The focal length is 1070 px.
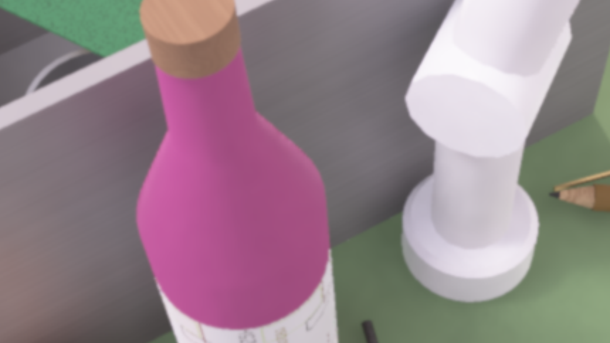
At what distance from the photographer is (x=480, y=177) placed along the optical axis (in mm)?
527

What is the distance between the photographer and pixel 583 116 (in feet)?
2.193

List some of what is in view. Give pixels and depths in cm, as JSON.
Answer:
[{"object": "bottle", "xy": [236, 233], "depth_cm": 39.3}]

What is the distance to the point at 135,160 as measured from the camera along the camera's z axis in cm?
47.3

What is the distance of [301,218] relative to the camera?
0.408 meters

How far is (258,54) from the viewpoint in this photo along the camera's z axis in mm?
464

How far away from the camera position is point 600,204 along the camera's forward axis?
0.622m

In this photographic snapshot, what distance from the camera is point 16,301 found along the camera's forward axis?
0.505 meters

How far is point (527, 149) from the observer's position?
659 millimetres
